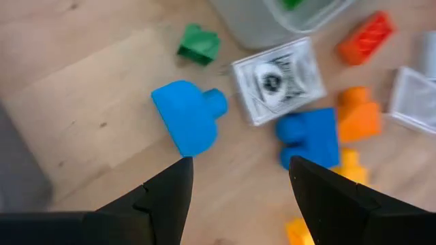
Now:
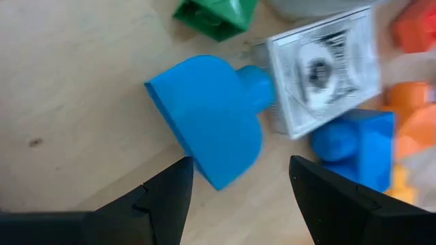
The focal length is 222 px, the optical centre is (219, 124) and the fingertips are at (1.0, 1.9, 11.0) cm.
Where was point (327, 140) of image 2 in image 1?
[283, 128]
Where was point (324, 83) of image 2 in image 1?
[276, 88]
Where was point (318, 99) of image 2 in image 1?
[273, 99]
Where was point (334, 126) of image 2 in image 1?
[288, 118]
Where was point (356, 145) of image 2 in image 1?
[305, 132]
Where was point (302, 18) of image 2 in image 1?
[259, 48]
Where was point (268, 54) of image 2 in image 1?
[234, 72]
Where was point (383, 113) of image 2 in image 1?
[325, 108]
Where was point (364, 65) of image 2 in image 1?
[308, 76]
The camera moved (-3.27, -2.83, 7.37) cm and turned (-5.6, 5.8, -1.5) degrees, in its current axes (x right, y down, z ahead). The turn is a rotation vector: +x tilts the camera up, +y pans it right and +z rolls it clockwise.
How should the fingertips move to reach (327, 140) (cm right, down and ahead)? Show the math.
In image 1: (283, 128)
Lens distortion: small
With the camera's turn undone = (283, 128) rotated by (5.6, -5.8, 1.5) degrees = (260, 108)
Disparity in x = 260 − 327 = -67 px
Pixels from centre = 260 − 219 = 41 px
Depth = (focal length × move right − pixels from centre × move ahead) ÷ disparity = (222 × (-3.27) − 41 × 7.37) ÷ (-67) = (-725.94 − 302.17) ÷ (-67) = -1028.11 ÷ (-67) = 15.3 cm
Right of the camera = (x − centre x) × depth ÷ focal length = (327 − 219) × 15.3 ÷ 222 = 7.4 cm
Down from the camera = (y − centre y) × depth ÷ focal length = (140 − 124) × 15.3 ÷ 222 = 1.1 cm
Offset = (right, down, depth) − fingertips = (7.4, 1.1, 15.3) − (1.0, 1.9, 11.0) = (6.4, -0.8, 4.3) cm
Between the fingers? no
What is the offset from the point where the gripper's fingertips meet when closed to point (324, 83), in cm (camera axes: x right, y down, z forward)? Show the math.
In image 1: (276, 88)
Lens distortion: small
With the camera's turn undone = (276, 88) rotated by (5.6, -5.8, 1.5) degrees = (255, 68)
Disparity in x = 255 − 324 = -69 px
Pixels from centre = 255 − 219 = 36 px
Depth = (focal length × move right − pixels from centre × move ahead) ÷ disparity = (222 × (-3.27) − 36 × 7.37) ÷ (-69) = (-725.94 − 265.32) ÷ (-69) = -991.26 ÷ (-69) = 14.4 cm
Right of the camera = (x − centre x) × depth ÷ focal length = (324 − 219) × 14.4 ÷ 222 = 6.8 cm
Down from the camera = (y − centre y) × depth ÷ focal length = (83 − 124) × 14.4 ÷ 222 = -2.7 cm
Offset = (right, down, depth) − fingertips = (6.8, -2.7, 14.4) − (1.0, 1.9, 11.0) = (5.8, -4.6, 3.4) cm
Between the fingers? no
